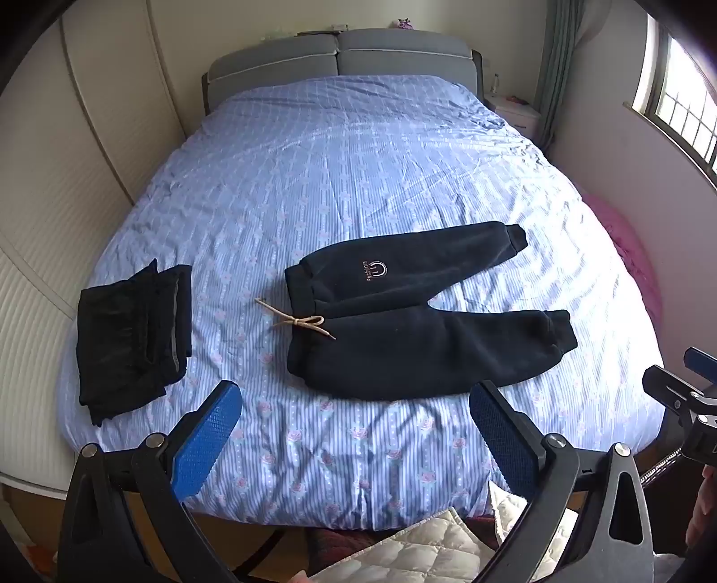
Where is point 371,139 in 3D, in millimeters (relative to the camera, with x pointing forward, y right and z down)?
(813, 50, -556)

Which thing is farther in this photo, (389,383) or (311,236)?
(311,236)

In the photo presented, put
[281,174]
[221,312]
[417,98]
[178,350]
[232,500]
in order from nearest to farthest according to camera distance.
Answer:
[232,500] → [178,350] → [221,312] → [281,174] → [417,98]

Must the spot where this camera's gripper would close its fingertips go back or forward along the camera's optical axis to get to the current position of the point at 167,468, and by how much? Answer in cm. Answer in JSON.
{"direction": "back", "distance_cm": 7.3}

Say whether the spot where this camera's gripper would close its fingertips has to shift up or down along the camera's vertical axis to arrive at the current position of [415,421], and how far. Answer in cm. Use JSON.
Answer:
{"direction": "down", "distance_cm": 14.7}

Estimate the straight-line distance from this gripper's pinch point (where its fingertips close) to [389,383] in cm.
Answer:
30.5

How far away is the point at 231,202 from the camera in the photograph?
0.683 meters

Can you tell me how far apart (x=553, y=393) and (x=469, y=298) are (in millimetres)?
249

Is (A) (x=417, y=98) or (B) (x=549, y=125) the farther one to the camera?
(B) (x=549, y=125)

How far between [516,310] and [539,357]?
4.23 inches

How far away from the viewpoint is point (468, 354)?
0.430 meters

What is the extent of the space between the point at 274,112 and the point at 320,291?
3.611ft

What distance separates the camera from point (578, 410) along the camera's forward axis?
0.368 metres

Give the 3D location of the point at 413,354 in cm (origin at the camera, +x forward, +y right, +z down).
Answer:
(43.6, 9.1, 7.9)

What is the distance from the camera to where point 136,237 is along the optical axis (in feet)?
2.189

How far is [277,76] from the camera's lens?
1286mm

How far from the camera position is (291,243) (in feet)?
1.935

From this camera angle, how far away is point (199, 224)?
65.0 centimetres

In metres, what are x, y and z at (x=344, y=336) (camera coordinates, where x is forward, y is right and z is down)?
(0.445, -0.020, 0.051)

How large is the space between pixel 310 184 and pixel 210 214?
0.294m

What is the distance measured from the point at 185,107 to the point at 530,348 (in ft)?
9.303

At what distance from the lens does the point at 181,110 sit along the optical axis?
63.72 inches

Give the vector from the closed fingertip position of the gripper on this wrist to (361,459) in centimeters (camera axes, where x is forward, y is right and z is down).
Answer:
(24.2, 0.7, 20.0)

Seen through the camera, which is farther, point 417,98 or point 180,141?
point 180,141

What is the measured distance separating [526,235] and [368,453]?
1.967 ft

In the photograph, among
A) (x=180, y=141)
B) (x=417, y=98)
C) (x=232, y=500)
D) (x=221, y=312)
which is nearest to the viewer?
(x=232, y=500)

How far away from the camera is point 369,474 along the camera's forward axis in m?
0.363
